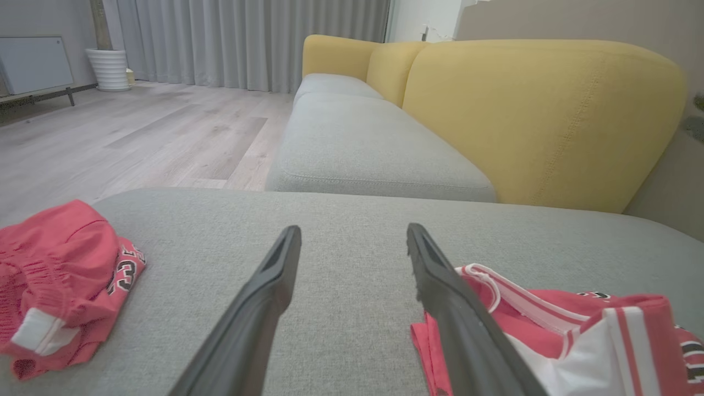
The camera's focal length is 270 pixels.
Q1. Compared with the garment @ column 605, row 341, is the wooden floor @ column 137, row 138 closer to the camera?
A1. no

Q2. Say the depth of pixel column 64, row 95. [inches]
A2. Pixel column 64, row 95 sits about 86.8 inches away.

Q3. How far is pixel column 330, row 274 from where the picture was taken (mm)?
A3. It's 265 millimeters away.

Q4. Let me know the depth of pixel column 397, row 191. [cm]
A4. It's 60.1 centimeters away.

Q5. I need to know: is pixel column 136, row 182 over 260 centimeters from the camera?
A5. no

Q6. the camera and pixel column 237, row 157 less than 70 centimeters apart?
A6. no

